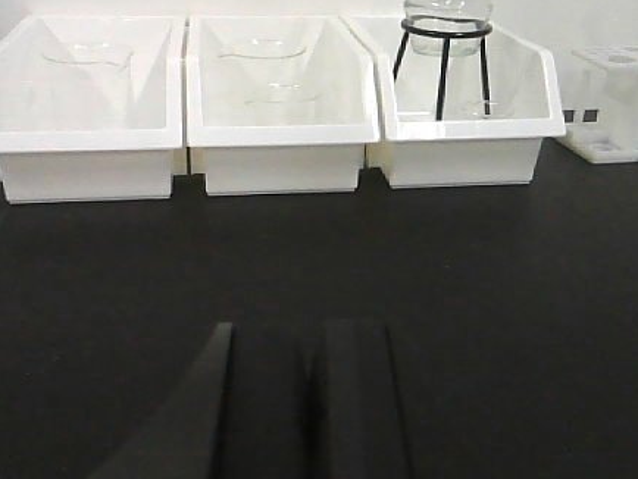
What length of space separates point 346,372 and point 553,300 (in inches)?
16.15

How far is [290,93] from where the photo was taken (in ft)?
2.384

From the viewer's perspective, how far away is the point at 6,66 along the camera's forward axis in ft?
1.928

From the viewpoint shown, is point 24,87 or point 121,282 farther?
point 24,87

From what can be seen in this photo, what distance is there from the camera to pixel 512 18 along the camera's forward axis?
79.3 cm

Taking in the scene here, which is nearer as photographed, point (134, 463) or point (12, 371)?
point (134, 463)

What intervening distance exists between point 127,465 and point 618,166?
2.261 feet

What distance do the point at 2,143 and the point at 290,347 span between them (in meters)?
0.496

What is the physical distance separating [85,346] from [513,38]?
0.470 m

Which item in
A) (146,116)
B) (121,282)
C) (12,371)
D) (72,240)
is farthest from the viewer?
(146,116)

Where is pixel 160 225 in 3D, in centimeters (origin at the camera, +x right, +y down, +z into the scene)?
(-12.0, -1.1, 55.2)

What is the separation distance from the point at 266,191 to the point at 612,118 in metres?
0.360

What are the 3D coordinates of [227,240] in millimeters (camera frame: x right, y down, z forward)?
(-68, 0, 536)

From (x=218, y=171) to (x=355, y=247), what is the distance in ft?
0.452

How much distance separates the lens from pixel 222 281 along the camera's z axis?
1.591 ft

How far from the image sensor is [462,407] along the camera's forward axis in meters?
0.384

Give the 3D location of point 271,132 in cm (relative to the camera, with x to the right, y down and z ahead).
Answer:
(-3.8, -8.4, 56.7)

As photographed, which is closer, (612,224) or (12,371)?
(12,371)

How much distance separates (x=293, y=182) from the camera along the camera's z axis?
606 millimetres

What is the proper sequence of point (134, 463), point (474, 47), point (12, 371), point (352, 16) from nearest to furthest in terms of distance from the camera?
point (134, 463)
point (12, 371)
point (474, 47)
point (352, 16)

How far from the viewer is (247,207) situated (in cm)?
58.4

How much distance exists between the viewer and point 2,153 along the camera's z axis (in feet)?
1.760

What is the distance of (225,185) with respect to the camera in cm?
60.0
